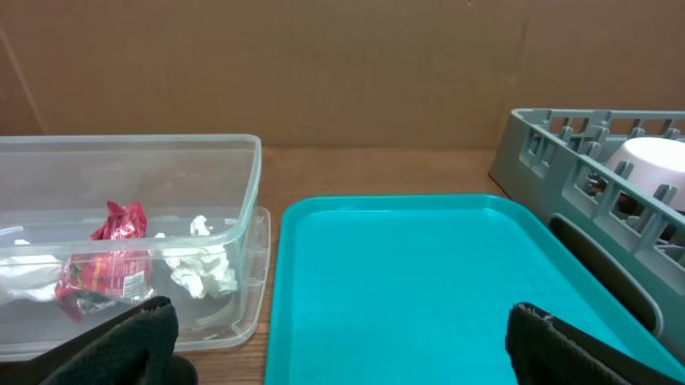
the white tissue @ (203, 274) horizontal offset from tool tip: left: 10.6 centimetres
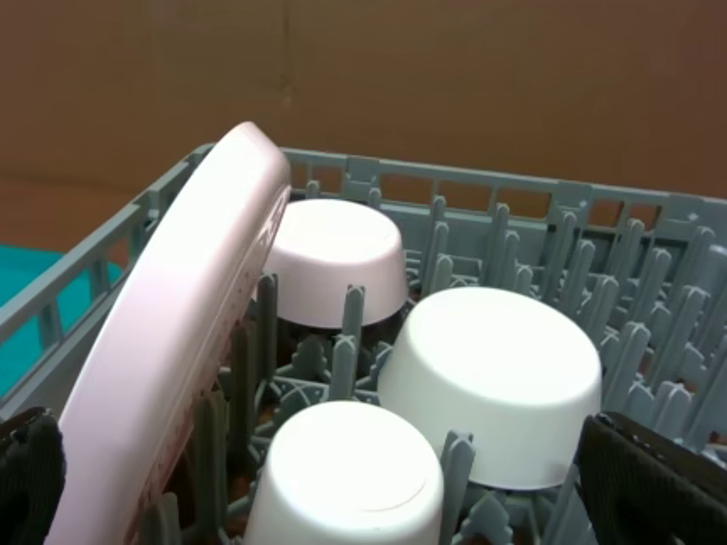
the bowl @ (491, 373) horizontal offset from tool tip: right: 7.7 centimetres
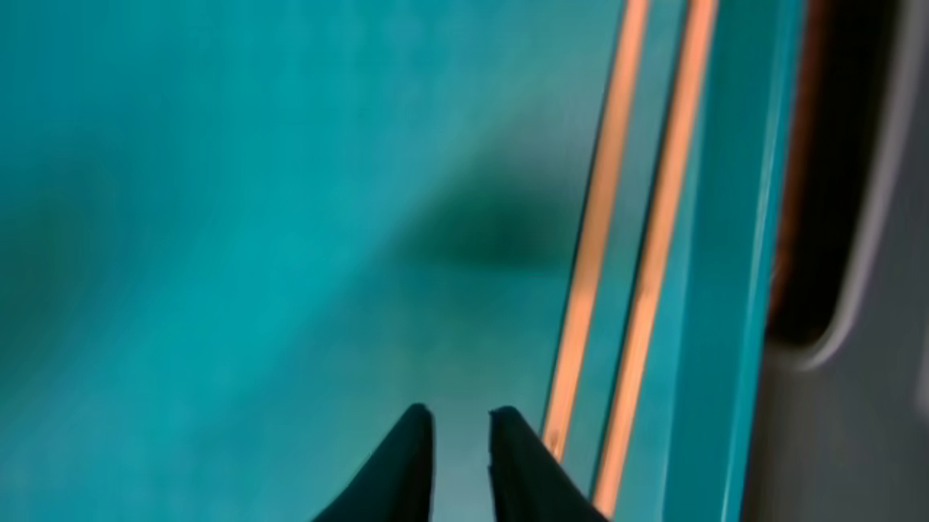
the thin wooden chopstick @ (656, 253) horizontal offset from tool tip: right: 5.8 centimetres
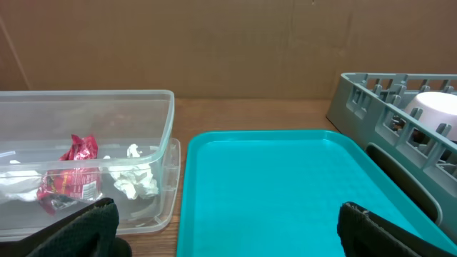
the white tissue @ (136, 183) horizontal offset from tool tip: left: 10.2 centimetres
